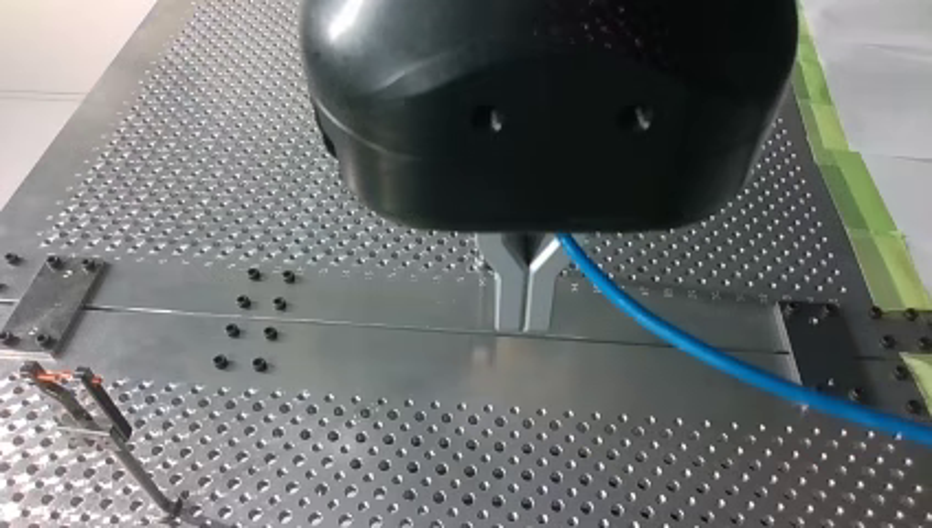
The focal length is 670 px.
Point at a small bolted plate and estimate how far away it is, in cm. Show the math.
Pixel: (47, 311)
Edge pixels: (20, 358), (76, 258)
Span in pixels = √((76 − 20)² + (358 − 258)²) = 115 px
True span ≈ 9.9 cm
Depth = focal length × true span ÷ span in pixels = 670 × 9.9 ÷ 115 = 57.7 cm
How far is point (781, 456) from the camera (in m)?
0.478
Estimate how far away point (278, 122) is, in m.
0.718
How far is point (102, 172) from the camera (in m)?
0.659
